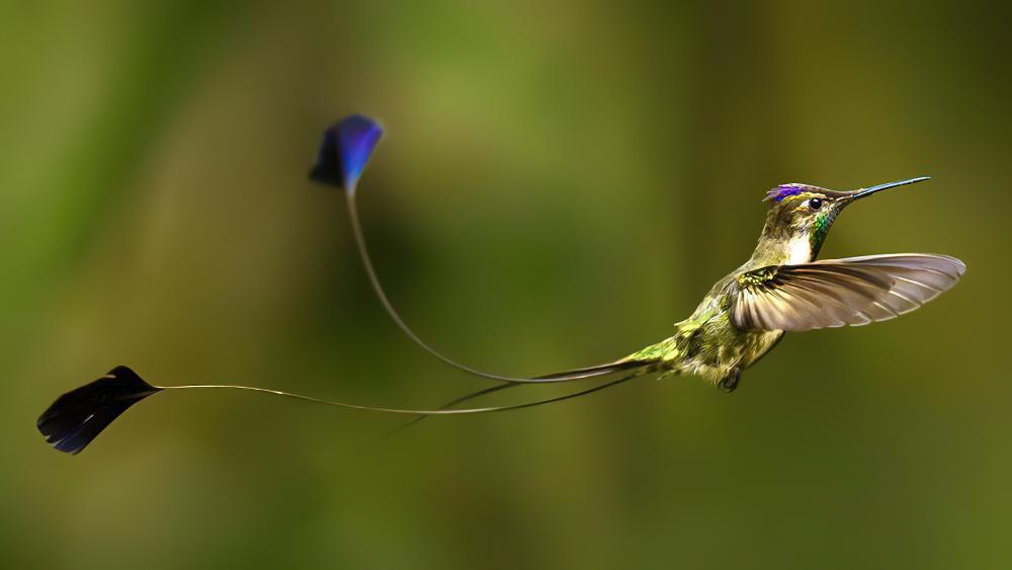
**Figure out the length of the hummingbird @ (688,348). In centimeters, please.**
19.0

